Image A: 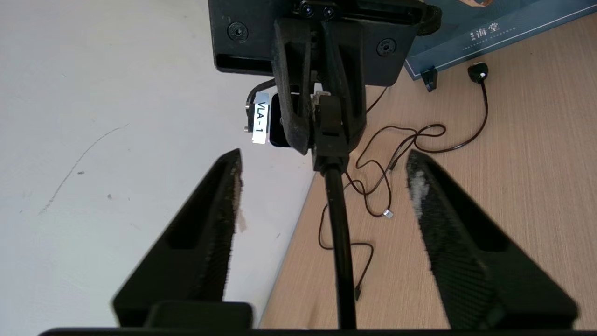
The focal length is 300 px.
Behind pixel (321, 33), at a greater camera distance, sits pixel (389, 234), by 306mm.
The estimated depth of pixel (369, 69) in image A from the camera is 187mm.
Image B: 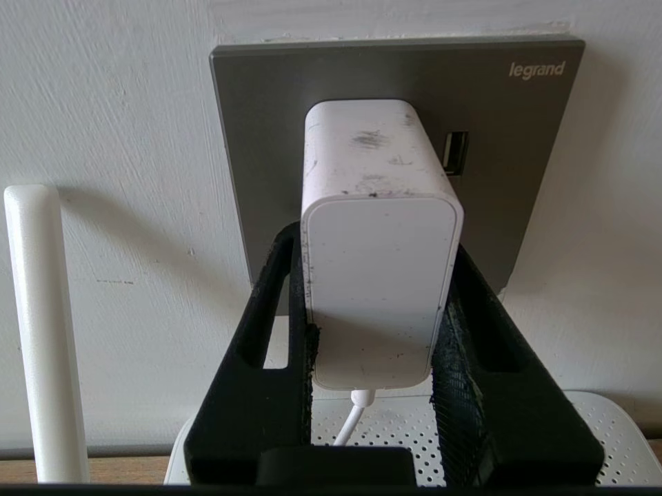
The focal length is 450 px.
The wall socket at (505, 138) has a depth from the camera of 114mm.
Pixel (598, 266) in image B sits 167mm from the camera.
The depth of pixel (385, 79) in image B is 104mm.
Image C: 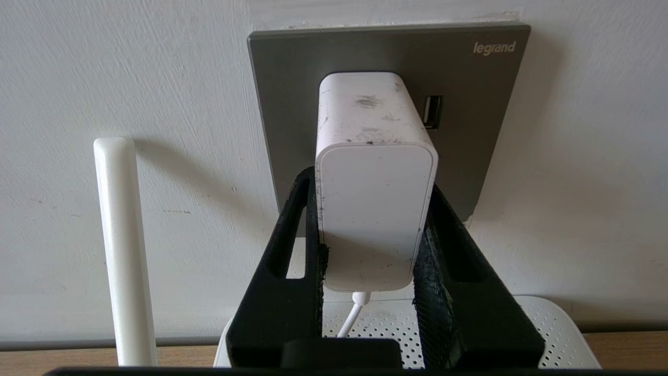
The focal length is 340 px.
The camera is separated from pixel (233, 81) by 126mm.
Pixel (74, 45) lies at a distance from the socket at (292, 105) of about 80mm.
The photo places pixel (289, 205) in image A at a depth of 627mm.
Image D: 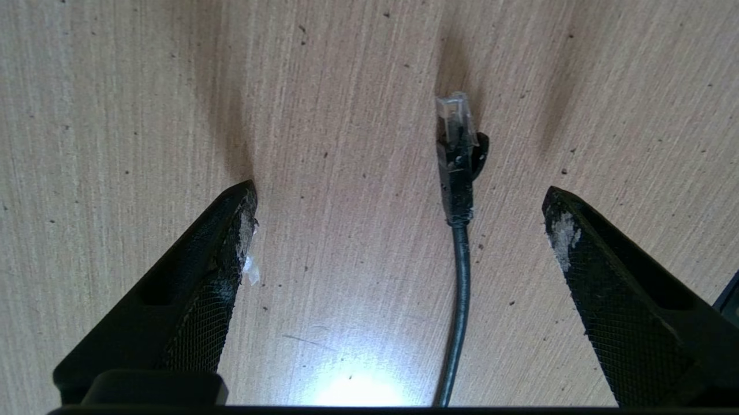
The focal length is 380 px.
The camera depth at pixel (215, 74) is 112mm.
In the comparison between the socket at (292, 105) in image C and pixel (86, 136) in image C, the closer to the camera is the socket at (292, 105) in image C.
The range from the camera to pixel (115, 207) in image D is 128mm.
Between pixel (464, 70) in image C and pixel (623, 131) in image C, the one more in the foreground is pixel (464, 70) in image C.
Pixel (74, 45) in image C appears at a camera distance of 118mm.
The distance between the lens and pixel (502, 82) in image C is 108mm.
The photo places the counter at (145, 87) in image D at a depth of 113mm.
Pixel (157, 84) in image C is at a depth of 127mm.
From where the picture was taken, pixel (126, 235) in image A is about 409mm away.
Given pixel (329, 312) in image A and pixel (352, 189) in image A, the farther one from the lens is pixel (352, 189) in image A.
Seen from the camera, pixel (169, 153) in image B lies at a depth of 135mm.
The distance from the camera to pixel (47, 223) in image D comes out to 130mm.
